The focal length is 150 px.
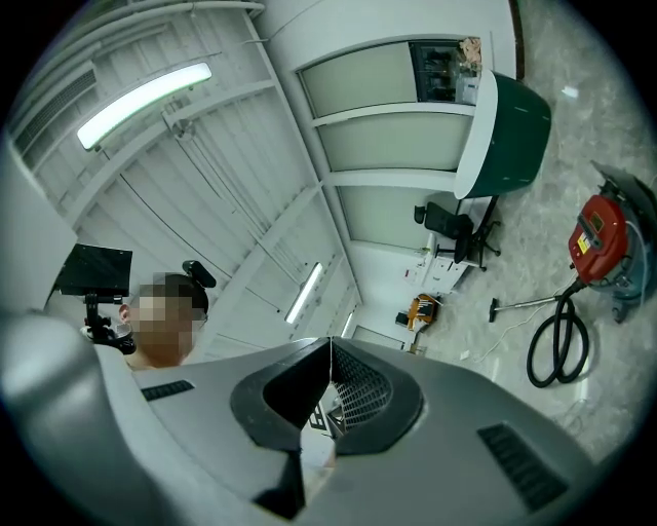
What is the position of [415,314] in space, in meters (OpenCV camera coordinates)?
(2.451, 1.441, 3.953)

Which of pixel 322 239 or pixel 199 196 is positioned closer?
pixel 199 196

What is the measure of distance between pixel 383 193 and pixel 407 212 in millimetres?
540

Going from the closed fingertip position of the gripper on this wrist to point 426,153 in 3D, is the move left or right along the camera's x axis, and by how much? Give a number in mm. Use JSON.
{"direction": "right", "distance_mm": 1306}

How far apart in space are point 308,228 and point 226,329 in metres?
2.129

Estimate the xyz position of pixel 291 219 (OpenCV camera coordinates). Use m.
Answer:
(-0.557, -0.662, 2.224)

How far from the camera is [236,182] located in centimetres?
153.0

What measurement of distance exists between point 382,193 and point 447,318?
281.5 cm

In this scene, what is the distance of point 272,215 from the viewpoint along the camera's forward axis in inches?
83.43

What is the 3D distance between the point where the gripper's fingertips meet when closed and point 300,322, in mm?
3392

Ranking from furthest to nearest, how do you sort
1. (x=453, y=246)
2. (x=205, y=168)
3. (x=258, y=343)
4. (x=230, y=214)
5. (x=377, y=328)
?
(x=377, y=328) → (x=258, y=343) → (x=453, y=246) → (x=230, y=214) → (x=205, y=168)

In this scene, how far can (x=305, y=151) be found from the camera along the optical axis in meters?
2.014

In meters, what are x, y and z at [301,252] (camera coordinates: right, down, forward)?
(-0.505, -0.217, 2.846)

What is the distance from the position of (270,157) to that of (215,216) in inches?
43.03

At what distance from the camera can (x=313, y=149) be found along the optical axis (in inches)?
84.42

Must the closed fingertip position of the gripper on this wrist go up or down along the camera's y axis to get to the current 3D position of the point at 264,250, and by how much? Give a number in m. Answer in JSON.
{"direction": "up", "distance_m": 0.228}

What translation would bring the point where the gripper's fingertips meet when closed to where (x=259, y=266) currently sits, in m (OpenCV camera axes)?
(-0.881, -0.019, 1.787)

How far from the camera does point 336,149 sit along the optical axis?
2.135 meters

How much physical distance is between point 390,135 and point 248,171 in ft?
6.161

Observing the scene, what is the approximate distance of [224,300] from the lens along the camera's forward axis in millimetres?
1637

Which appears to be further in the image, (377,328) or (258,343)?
(377,328)

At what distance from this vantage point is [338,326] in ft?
16.413

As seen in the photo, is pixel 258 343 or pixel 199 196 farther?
pixel 258 343

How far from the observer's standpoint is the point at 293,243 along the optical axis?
2611 millimetres

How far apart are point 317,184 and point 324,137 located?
30.48 inches

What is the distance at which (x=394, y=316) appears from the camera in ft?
19.185

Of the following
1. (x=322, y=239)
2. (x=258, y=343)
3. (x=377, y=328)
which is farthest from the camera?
(x=377, y=328)
